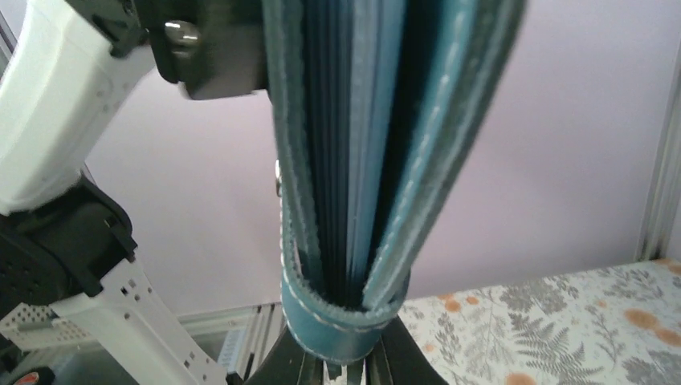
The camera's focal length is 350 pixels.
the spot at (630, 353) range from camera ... 19.6 inches
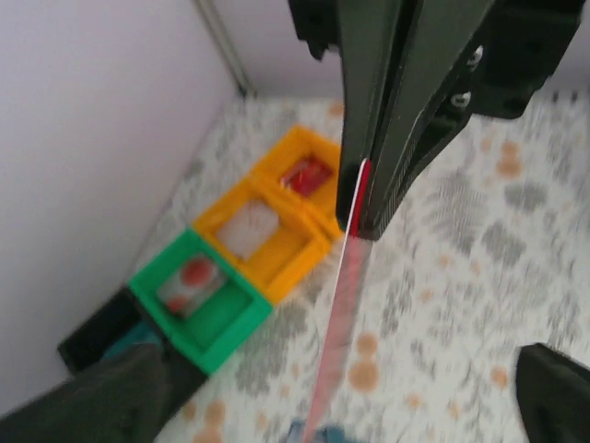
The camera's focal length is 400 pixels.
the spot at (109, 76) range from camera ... 25.0 inches
